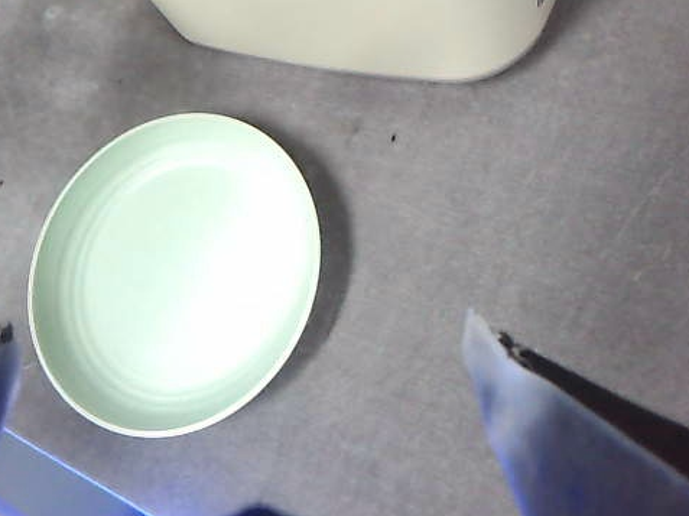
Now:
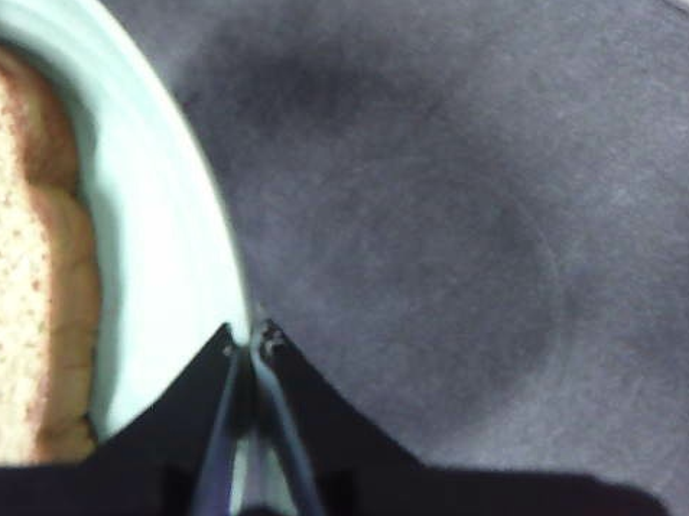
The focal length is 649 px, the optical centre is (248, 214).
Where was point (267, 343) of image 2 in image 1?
on the gripper
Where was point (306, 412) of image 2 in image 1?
on the gripper
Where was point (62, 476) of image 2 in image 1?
on the gripper
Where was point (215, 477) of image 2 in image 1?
on the gripper
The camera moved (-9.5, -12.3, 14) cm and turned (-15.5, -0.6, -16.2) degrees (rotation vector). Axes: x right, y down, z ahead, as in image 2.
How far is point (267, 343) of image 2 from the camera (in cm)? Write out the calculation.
In image 1: it moves with the camera, so can't triangulate
Depth ≈ 11.8 cm
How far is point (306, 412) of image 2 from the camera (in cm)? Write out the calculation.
In image 1: it moves with the camera, so can't triangulate
Depth ≈ 9.3 cm
